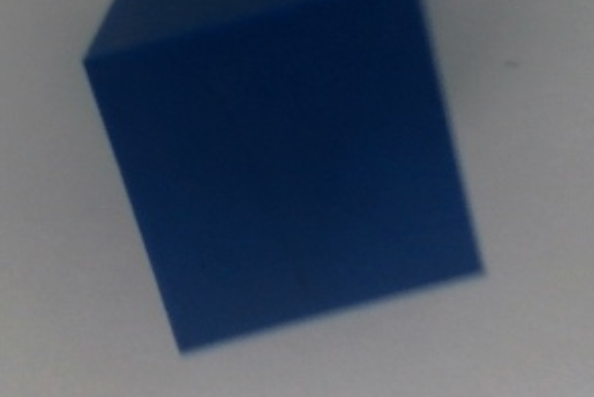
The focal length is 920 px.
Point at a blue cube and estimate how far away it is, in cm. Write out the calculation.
Location: (285, 157)
Edge pixels: (122, 178), (441, 95)
Size in pixels = sqrt((441 - 122)**2 + (178 - 95)**2) = 330 px
True size ~ 4.9 cm
Distance from the camera = focal length * true size / size in pixels = 920 * 4.9 / 330 = 13.7 cm
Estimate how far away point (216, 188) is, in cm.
14.0
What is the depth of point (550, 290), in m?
0.205
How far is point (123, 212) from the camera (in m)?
0.190
